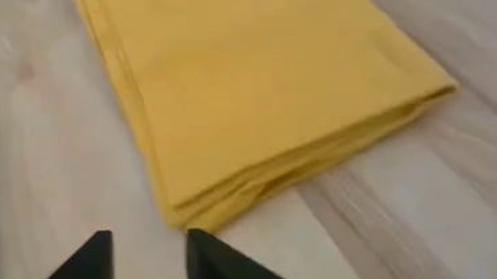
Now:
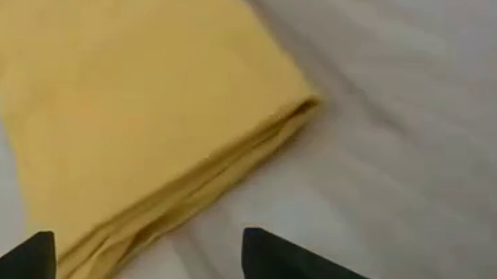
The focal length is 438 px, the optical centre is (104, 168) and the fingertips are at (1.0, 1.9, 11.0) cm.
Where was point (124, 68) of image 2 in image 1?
[256, 50]
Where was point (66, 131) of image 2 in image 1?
[193, 95]
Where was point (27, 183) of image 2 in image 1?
[148, 135]
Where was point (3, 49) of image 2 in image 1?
[115, 20]
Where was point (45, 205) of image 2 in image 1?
[167, 155]
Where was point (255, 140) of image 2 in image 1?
[392, 115]
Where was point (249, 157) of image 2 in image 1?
[380, 129]
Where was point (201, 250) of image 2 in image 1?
[329, 199]
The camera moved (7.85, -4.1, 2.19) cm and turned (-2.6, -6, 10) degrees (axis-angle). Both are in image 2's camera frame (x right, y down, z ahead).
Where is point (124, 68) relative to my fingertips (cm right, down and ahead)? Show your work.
Match in image 1: (256, 50)
Lens distortion: small
With the camera's turn undone = (256, 50) rotated by (2.6, 6, -10) degrees = (286, -7)
Disparity in x = 286 - 124 = 162 px
Pixels from centre = 286 - 104 = 182 px
Depth = (focal length * move right - pixels from centre * move ahead) / disparity = (438 * 7.85 - 182 * 2.19) / 162 = (3438.3 - 398.58) / 162 = 3039.72 / 162 = 18.8 cm
Right of the camera = (x - centre x) * depth / focal length = (124 - 104) * 18.8 / 438 = 0.9 cm
Down from the camera = (y - centre y) * depth / focal length = (68 - 168) * 18.8 / 438 = -4.3 cm
From the fingertips = (right, down, depth) - fingertips = (0.9, -4.3, 18.8) - (1.0, 1.9, 11.0) = (-0.1, -6.2, 7.8) cm
Would closing now pinch that exact spot? no
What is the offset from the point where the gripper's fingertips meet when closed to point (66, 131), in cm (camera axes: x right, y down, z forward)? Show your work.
Match in image 1: (193, 95)
Lens distortion: small
With the camera's turn undone = (193, 95) rotated by (2.6, 6, -10) degrees = (226, 53)
Disparity in x = 226 - 66 = 160 px
Pixels from centre = 226 - 104 = 122 px
Depth = (focal length * move right - pixels from centre * move ahead) / disparity = (438 * 7.85 - 122 * 2.19) / 160 = (3438.3 - 267.18) / 160 = 3171.12 / 160 = 19.8 cm
Right of the camera = (x - centre x) * depth / focal length = (66 - 104) * 19.8 / 438 = -1.7 cm
Down from the camera = (y - centre y) * depth / focal length = (131 - 168) * 19.8 / 438 = -1.7 cm
From the fingertips = (right, down, depth) - fingertips = (-1.7, -1.7, 19.8) - (1.0, 1.9, 11.0) = (-2.7, -3.6, 8.8) cm
Would closing now pinch that exact spot? no
